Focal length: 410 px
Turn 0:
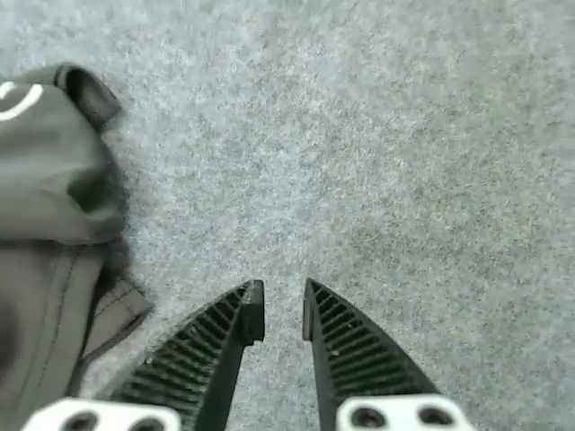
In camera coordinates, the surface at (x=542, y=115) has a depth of 8.0 inches.
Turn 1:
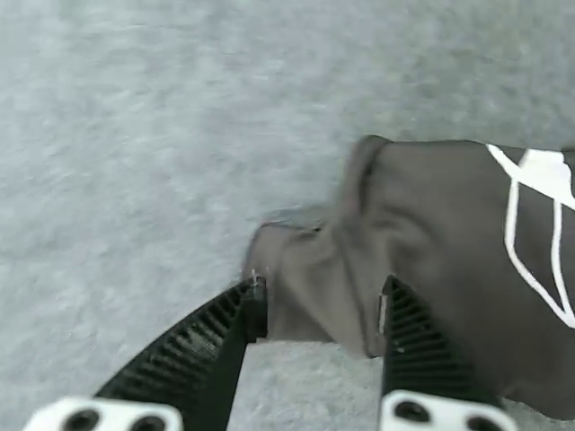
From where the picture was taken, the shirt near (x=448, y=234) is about 7.9 inches away.
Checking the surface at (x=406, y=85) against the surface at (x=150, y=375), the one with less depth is the surface at (x=150, y=375).
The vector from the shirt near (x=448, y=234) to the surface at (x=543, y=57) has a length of 4.5 inches.
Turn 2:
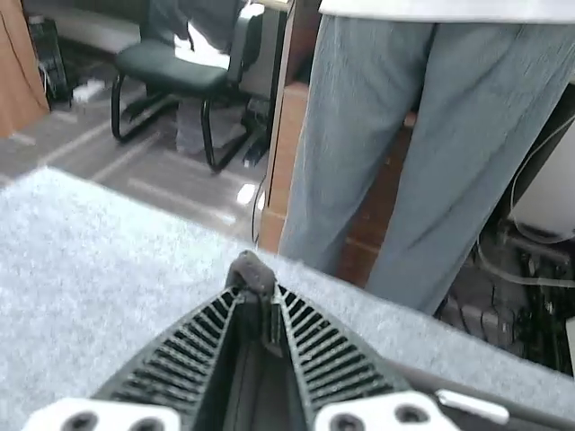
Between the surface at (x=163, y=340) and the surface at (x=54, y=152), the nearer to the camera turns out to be the surface at (x=163, y=340).
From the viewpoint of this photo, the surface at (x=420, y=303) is 31.2 inches away.
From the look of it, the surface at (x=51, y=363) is 12.0 inches from the camera.
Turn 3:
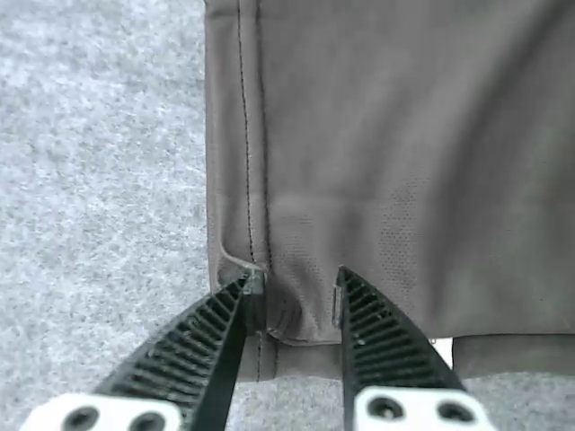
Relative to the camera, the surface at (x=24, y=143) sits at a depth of 6.1 inches.
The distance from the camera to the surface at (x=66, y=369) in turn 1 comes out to 10.3 inches.
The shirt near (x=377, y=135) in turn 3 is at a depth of 5.8 inches.
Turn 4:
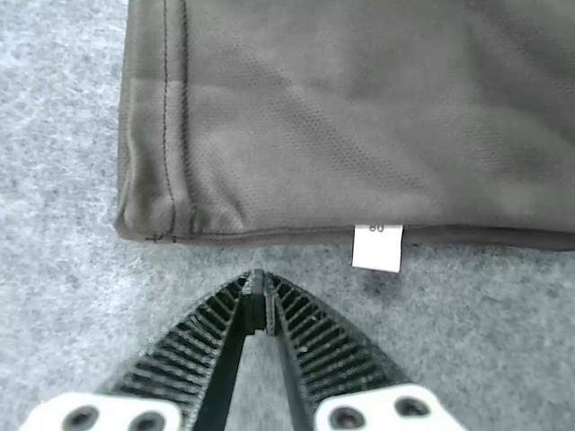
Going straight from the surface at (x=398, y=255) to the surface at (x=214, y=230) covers 2.2 inches.
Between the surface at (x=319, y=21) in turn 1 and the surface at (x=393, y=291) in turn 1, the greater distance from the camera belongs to the surface at (x=319, y=21) in turn 1.
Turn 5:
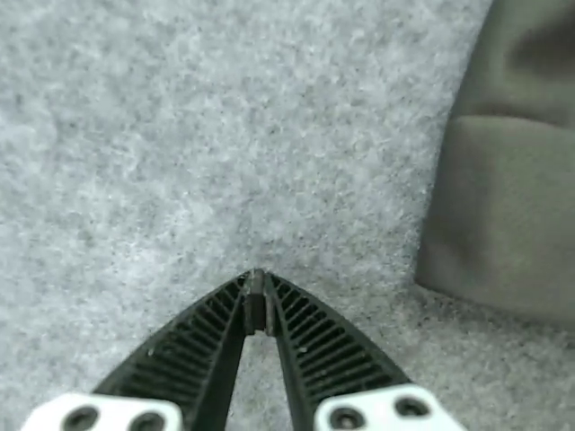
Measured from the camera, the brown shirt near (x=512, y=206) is 4.1 inches away.
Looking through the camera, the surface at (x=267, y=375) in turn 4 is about 5.2 inches away.
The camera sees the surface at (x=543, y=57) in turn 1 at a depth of 8.8 inches.
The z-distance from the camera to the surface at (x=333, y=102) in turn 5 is 4.3 inches.
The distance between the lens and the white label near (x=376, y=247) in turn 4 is 4.9 inches.
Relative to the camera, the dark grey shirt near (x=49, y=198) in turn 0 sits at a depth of 6.1 inches.
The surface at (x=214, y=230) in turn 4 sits 5.1 inches from the camera.
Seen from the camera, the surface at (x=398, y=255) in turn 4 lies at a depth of 4.8 inches.
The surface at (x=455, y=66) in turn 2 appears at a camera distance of 20.5 inches.
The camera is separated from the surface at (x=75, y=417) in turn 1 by 2.8 inches.
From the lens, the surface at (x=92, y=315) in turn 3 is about 6.4 inches away.
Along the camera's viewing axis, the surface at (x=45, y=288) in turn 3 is 6.4 inches out.
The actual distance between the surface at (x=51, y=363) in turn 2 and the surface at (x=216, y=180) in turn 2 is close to 52.0 inches.
